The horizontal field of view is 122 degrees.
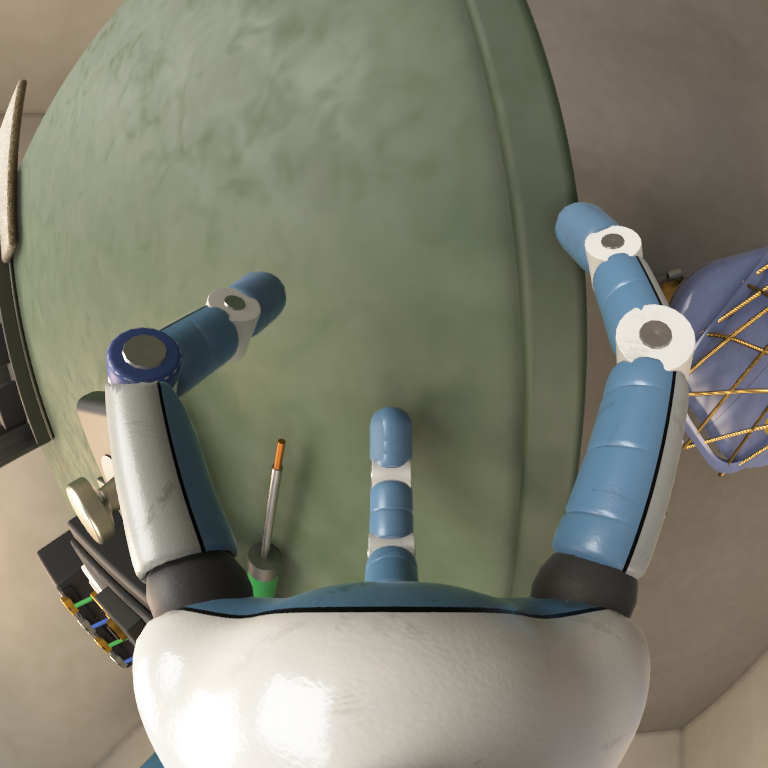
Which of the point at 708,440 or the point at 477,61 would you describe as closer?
the point at 477,61

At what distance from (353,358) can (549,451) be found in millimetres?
97

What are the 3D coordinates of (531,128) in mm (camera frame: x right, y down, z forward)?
(50, -87, 94)

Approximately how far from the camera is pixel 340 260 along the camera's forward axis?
156 millimetres

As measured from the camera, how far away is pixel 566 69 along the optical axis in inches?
22.45

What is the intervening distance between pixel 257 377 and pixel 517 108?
18.5cm

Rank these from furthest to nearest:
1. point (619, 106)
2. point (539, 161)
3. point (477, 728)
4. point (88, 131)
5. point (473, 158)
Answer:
1. point (619, 106)
2. point (88, 131)
3. point (473, 158)
4. point (539, 161)
5. point (477, 728)

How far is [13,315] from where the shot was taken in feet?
1.404

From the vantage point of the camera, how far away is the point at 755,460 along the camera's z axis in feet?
1.516

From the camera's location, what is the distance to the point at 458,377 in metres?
0.153

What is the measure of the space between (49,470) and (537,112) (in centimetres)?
265.6

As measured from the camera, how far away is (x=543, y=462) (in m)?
0.133

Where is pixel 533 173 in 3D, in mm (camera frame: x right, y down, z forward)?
(50, -71, 100)

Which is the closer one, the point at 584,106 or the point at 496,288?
the point at 496,288

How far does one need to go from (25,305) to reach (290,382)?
0.654 m

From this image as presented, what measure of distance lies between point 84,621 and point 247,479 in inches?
34.58

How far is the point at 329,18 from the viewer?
111 millimetres

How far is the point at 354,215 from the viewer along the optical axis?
0.146 meters

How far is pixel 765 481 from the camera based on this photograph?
645 mm

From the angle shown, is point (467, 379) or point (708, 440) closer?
point (467, 379)

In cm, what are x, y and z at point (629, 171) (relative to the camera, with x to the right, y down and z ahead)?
(58.3, -50.5, 61.5)

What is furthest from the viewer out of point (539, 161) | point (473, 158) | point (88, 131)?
point (88, 131)

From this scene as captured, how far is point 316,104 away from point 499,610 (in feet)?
0.623
